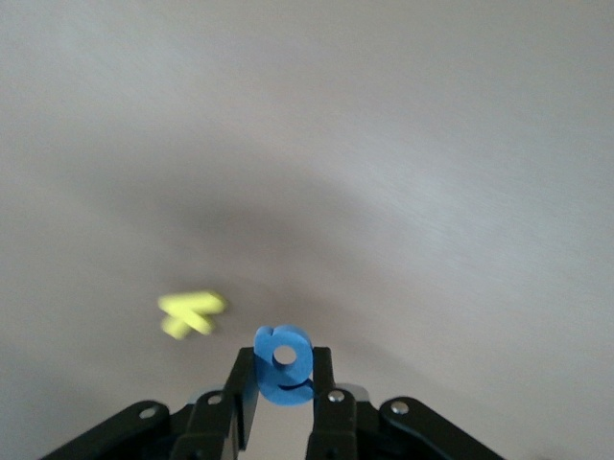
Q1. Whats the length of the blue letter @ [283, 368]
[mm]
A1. Approximately 32 mm

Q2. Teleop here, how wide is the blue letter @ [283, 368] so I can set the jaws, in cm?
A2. Approximately 2.3 cm

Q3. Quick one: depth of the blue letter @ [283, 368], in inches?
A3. Approximately 5.9 in

